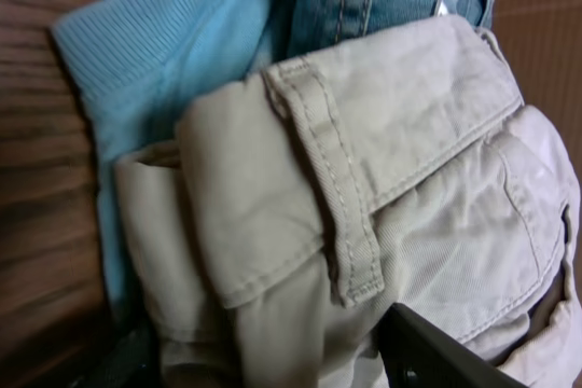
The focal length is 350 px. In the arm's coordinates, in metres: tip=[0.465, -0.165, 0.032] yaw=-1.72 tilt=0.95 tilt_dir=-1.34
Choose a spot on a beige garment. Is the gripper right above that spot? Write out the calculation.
Beige garment: pixel (373, 189)
Going straight down, the gripper lands at: (271, 320)
Gap right in the image: about 0.001 m
Gap up in the image: about 0.038 m
Image right, in the arm's axes = (cos(yaw), sin(yaw)) = (cos(-1.72), sin(-1.72)) = (-0.149, -0.989)
Image up, in the arm's axes = (-sin(yaw), cos(yaw)) = (0.989, -0.149)
Move = gap right * image right + gap up * image up = 0.001 * (-0.149, -0.989) + 0.038 * (0.989, -0.149) = (0.037, -0.007) m
New position = tip + move = (0.465, -0.165) + (0.037, -0.007) = (0.502, -0.172) m
Distance to move = sqrt(0.037^2 + (-0.007)^2) = 0.038 m
Lined up (within 0.02 m)? 0.038 >= 0.02, so no
